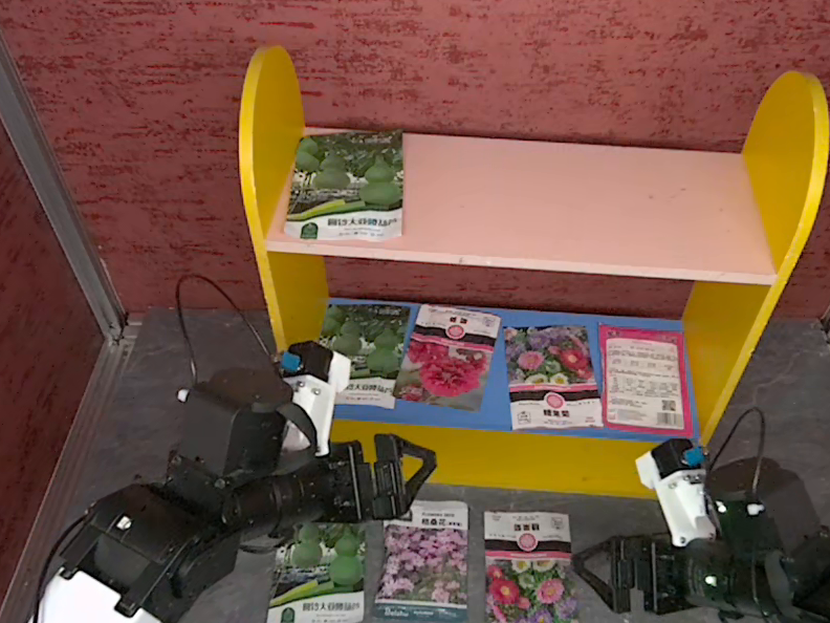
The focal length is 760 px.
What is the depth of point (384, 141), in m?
0.828
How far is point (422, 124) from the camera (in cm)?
99.5
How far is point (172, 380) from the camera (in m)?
1.156
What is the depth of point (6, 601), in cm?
97.8
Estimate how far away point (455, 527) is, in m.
0.989
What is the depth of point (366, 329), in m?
1.011
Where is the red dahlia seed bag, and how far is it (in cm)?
(448, 363), 98.5 cm
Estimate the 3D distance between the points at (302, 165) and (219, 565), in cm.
47.2
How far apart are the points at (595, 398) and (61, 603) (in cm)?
66.0
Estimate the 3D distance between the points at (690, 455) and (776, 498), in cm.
13.4
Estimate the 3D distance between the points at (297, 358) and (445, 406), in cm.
34.9
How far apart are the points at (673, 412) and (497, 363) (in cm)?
22.8
